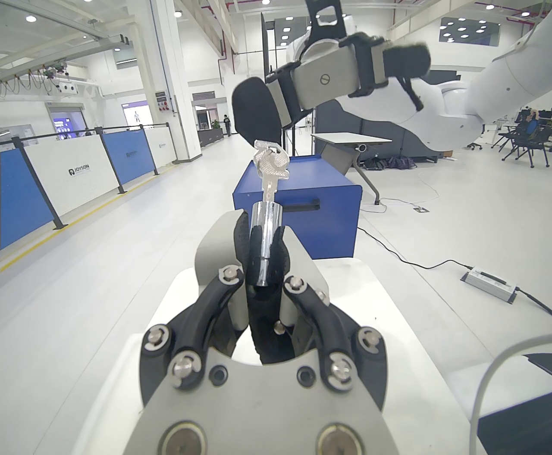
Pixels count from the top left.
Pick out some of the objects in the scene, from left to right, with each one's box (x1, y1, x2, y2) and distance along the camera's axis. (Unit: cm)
1. white barrier panel: [25, 135, 118, 216], 288.2 cm
2. white folding table: [72, 258, 469, 455], 29.1 cm
3. blue barrier panel: [103, 129, 154, 184], 406.4 cm
4. white barrier panel: [144, 127, 176, 168], 514.3 cm
5. blue metal box: [233, 155, 362, 259], 64.0 cm
6. white folding table: [311, 132, 392, 205], 253.4 cm

